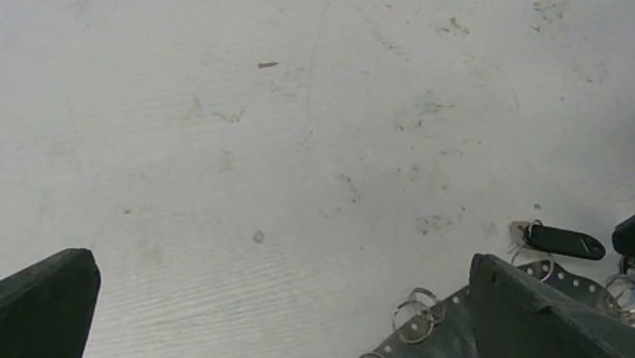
Quick one: depth of the surface at <116, 211>?
35.9 cm from the camera.
Which is the closer of the two, the surface at <379, 22> or the surface at <359, 309>?
The nearer one is the surface at <359, 309>.
Camera distance of the surface at <621, 281>?
Its depth is about 37.0 cm.
